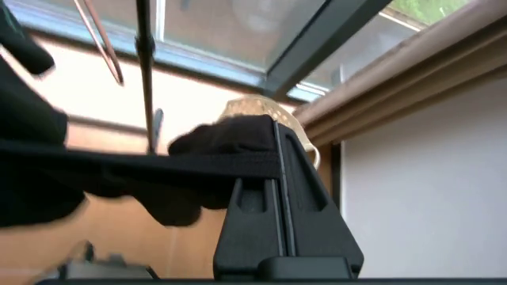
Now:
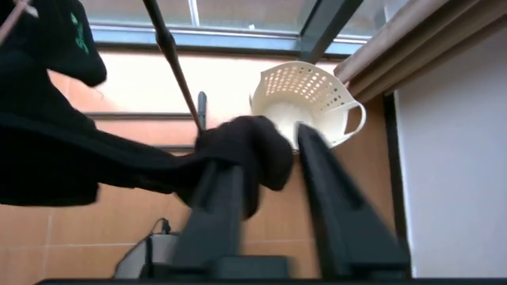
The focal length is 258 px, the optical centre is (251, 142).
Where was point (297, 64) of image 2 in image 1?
[261, 99]
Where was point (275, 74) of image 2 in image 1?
[239, 104]
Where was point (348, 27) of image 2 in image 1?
[310, 77]
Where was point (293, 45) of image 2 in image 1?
[258, 82]
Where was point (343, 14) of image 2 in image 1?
[311, 64]
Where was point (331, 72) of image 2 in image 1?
[290, 113]
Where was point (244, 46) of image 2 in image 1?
[211, 72]
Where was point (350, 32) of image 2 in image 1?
[312, 82]
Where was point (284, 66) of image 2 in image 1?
[249, 99]
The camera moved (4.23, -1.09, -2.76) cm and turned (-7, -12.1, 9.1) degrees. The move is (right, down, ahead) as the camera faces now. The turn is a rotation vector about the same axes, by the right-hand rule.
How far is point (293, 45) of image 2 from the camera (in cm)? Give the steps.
Same point in image 1: (258, 82)
Lens distortion: small
Without the rotation = (258, 82) rotated by (7, 12.1, -9.1) degrees = (302, 41)
Disparity in x = 302 − 293 = 9 px, too small to triangulate
Depth by eye ≈ 137.7 cm
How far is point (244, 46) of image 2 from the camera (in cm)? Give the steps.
Same point in image 1: (211, 72)
Lens distortion: small
Without the rotation = (211, 72) rotated by (7, 12.1, -9.1) degrees = (252, 41)
Disparity in x = 252 − 244 = 8 px, too small to triangulate
Depth by eye ≈ 134.3 cm
